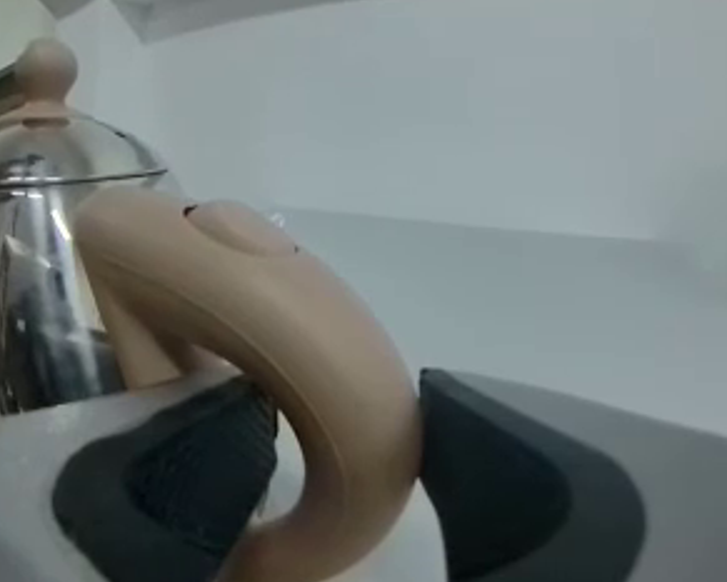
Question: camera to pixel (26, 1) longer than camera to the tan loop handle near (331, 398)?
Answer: Yes

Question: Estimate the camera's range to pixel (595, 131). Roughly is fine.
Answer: 689 millimeters

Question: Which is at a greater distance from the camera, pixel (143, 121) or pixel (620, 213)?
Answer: Pixel (143, 121)

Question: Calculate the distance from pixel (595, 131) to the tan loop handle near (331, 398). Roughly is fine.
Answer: 856 millimeters

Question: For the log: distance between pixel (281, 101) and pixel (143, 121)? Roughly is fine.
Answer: 630 millimeters

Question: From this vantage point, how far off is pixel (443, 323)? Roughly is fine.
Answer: 462 millimeters

